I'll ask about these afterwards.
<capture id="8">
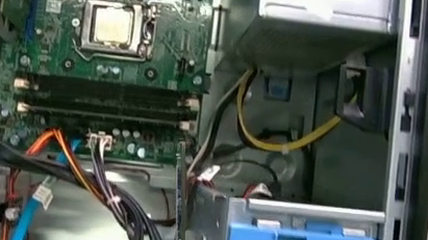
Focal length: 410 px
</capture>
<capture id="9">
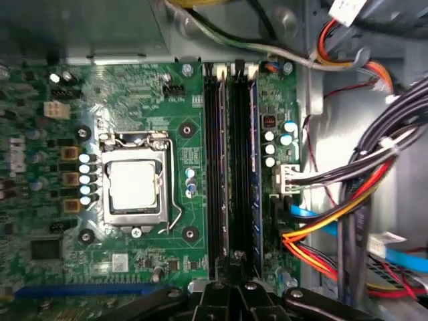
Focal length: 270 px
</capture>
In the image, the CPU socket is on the left.
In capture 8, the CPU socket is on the left.
